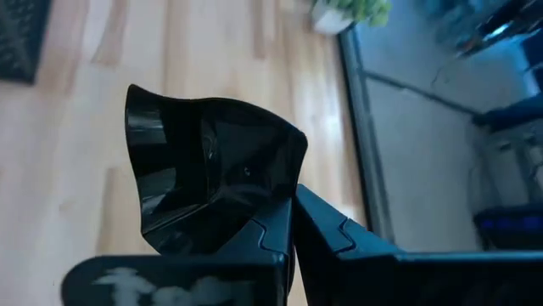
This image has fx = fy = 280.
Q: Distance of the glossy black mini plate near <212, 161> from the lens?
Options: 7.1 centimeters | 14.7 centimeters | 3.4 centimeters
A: 14.7 centimeters
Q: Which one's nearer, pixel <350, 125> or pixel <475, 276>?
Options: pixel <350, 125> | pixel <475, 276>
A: pixel <475, 276>
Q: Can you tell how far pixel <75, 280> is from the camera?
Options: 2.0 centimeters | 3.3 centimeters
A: 3.3 centimeters
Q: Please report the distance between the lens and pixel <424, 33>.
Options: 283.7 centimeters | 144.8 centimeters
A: 283.7 centimeters
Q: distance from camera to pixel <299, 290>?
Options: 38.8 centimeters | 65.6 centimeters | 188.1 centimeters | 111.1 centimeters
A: 38.8 centimeters
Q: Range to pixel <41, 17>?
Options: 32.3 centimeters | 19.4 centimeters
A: 32.3 centimeters
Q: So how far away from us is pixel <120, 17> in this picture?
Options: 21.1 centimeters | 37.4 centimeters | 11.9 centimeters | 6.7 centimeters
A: 37.4 centimeters
